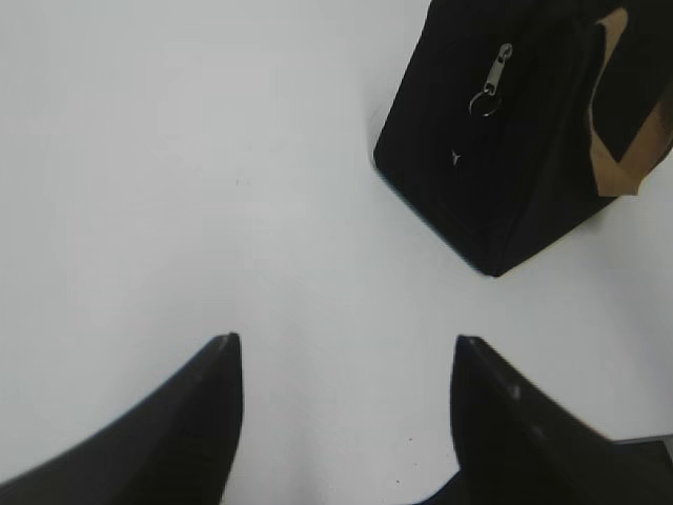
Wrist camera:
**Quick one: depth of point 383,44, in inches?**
about 24.4 in

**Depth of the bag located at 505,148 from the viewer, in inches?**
about 13.4 in

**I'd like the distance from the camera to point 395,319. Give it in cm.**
about 39.4 cm

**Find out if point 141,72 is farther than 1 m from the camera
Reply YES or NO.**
NO

